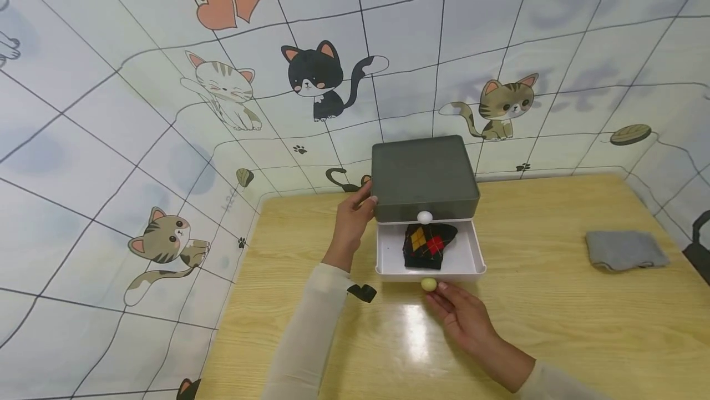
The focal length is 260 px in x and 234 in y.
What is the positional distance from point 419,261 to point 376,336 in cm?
19.5

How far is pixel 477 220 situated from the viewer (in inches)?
25.70

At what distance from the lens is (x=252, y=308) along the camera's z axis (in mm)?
635

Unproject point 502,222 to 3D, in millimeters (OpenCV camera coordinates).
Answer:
(366, 58, 636)

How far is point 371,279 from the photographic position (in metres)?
0.623

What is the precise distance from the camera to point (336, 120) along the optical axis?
58.0cm

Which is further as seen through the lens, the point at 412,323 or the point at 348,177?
the point at 348,177

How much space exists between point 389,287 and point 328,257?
215mm

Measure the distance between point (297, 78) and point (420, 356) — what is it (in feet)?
2.090

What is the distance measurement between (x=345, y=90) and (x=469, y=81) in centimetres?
24.3

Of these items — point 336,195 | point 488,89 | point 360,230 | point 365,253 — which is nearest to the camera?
point 360,230

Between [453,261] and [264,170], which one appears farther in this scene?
[264,170]

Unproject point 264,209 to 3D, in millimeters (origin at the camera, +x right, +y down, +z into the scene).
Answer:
(-271, 28, 827)

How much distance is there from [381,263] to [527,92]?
0.492 m

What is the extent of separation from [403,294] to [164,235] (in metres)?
0.506

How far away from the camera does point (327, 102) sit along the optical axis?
0.546m

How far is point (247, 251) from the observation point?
2.445ft

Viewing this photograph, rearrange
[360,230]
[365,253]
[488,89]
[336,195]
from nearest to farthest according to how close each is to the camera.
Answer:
[360,230] < [488,89] < [365,253] < [336,195]

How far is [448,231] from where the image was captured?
0.539 meters

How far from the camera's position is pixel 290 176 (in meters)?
0.764

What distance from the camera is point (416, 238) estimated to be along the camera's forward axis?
21.57 inches

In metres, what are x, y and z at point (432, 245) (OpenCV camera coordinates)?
(0.166, 0.101, 0.531)

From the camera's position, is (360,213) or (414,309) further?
(414,309)
